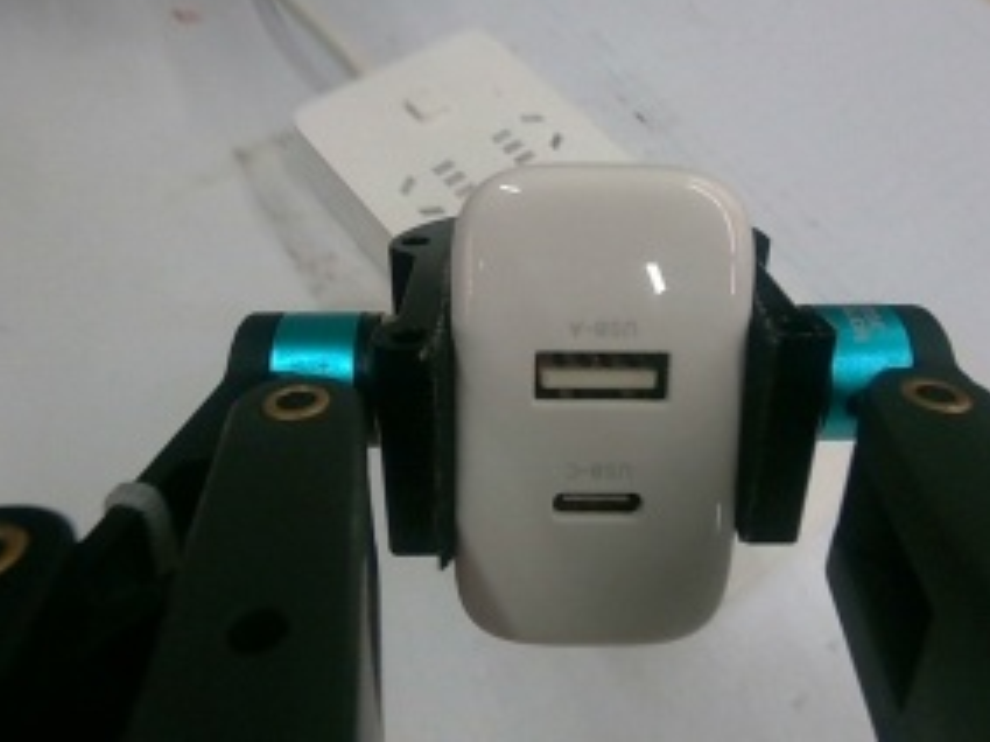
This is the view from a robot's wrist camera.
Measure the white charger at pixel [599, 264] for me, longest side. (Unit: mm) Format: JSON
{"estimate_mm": 60}
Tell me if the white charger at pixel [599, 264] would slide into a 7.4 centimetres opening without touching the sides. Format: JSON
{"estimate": true}
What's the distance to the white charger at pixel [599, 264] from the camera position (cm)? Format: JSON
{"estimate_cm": 9.0}
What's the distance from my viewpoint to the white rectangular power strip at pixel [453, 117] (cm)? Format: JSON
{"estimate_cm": 26.7}
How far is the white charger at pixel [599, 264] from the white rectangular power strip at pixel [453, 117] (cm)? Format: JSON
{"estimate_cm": 19.0}
